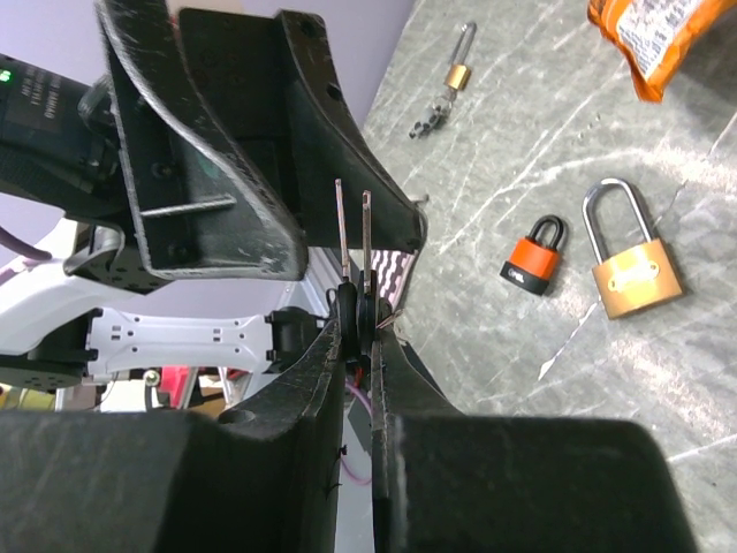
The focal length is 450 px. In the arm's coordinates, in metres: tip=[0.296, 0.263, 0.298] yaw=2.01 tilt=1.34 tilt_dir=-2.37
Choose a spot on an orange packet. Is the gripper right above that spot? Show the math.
Orange packet: at (668, 35)
Spot straight below the gripper: (720, 370)
Offset right in the image ≈ 0.038 m, ignoring height (the point only appears left of the landing spot because of the viewpoint)
Offset up in the image ≈ 0.204 m
Image right, in the arm's axes = (cos(yaw), sin(yaw)) = (cos(2.01), sin(2.01)) = (-0.425, 0.905)
Image up, in the arm's axes = (-sin(yaw), cos(yaw)) = (-0.905, -0.425)
Move = offset right × image right + offset up × image up = 0.038 × (-0.425, 0.905) + 0.204 × (-0.905, -0.425) = (-0.201, -0.052) m
New position = tip + move = (0.296, 0.263) + (-0.201, -0.052) = (0.095, 0.211) m
Length of the move = √((-0.201)² + (-0.052)²) = 0.208 m
Lined up (within 0.02 m)? 0.208 ≥ 0.02, so no
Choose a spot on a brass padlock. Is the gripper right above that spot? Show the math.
Brass padlock: at (628, 271)
Spot straight below the gripper: (720, 370)
Offset right in the image ≈ -0.040 m
Offset up in the image ≈ 0.076 m
Image right, in the arm's axes = (cos(yaw), sin(yaw)) = (cos(2.01), sin(2.01)) = (-0.425, 0.905)
Image up, in the arm's axes = (-sin(yaw), cos(yaw)) = (-0.905, -0.425)
Move = offset right × image right + offset up × image up = -0.040 × (-0.425, 0.905) + 0.076 × (-0.905, -0.425) = (-0.052, -0.069) m
New position = tip + move = (0.296, 0.263) + (-0.052, -0.069) = (0.244, 0.194) m
Length of the move = √((-0.052)² + (-0.069)²) = 0.086 m
Lined up (within 0.02 m)? 0.086 ≥ 0.02, so no
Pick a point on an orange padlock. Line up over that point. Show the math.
Orange padlock: at (533, 256)
Spot straight below the gripper: (720, 370)
Offset right in the image ≈ -0.119 m
Offset up in the image ≈ 0.109 m
Image right, in the arm's axes = (cos(yaw), sin(yaw)) = (cos(2.01), sin(2.01)) = (-0.425, 0.905)
Image up, in the arm's axes = (-sin(yaw), cos(yaw)) = (-0.905, -0.425)
Move = offset right × image right + offset up × image up = -0.119 × (-0.425, 0.905) + 0.109 × (-0.905, -0.425) = (-0.048, -0.154) m
New position = tip + move = (0.296, 0.263) + (-0.048, -0.154) = (0.248, 0.109) m
Length of the move = √((-0.048)² + (-0.154)²) = 0.161 m
Lined up before moving (within 0.02 m)? 0.161 ≥ 0.02, so no
